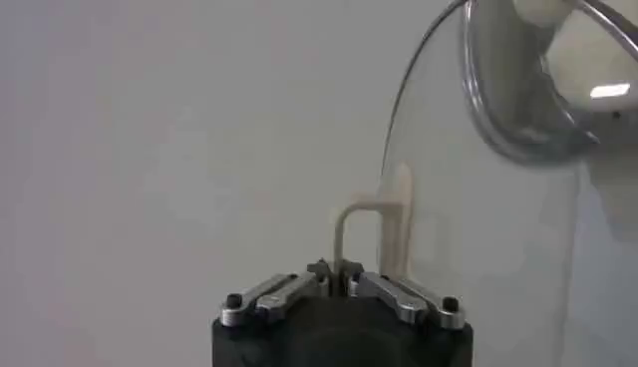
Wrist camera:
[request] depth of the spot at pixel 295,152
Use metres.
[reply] 0.511 metres
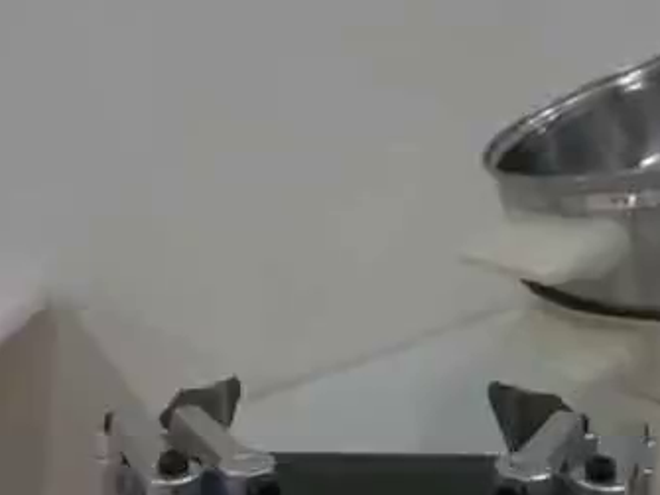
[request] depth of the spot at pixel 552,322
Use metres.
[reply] 0.369 metres
